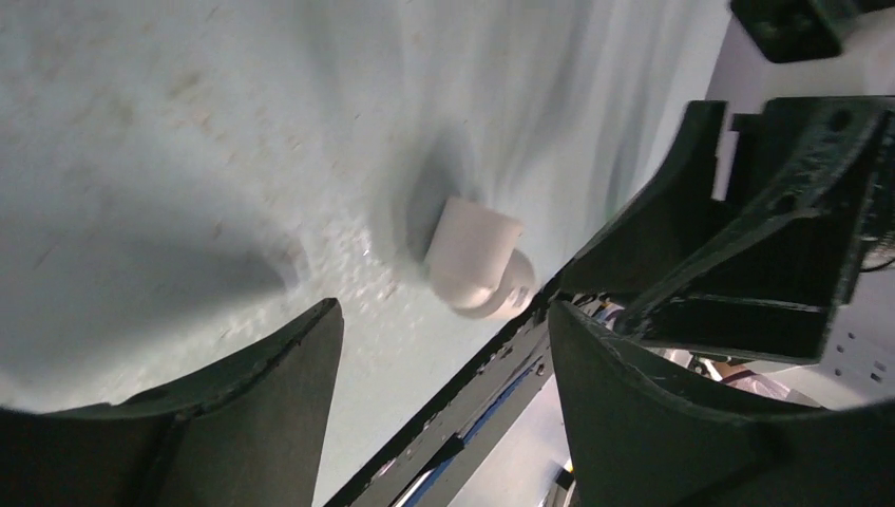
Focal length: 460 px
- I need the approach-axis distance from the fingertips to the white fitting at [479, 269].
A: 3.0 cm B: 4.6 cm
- A
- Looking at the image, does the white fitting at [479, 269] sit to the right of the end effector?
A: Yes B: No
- A
